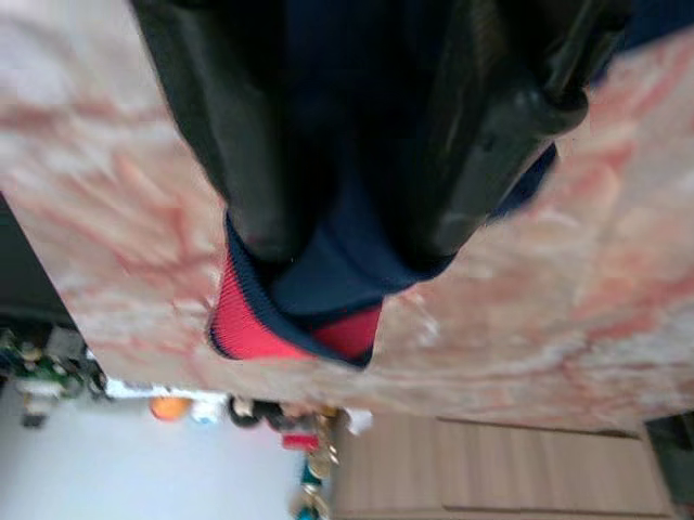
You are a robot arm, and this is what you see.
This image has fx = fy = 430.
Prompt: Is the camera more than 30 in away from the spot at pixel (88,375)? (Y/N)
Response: Y

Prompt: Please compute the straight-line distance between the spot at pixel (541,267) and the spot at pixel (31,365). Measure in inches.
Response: 50.1 in

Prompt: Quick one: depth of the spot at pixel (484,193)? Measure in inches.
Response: 2.6 in

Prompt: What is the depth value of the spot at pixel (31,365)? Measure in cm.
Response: 110.9 cm

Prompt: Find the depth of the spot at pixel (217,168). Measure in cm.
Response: 6.3 cm

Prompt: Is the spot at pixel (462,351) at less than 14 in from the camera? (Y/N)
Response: N

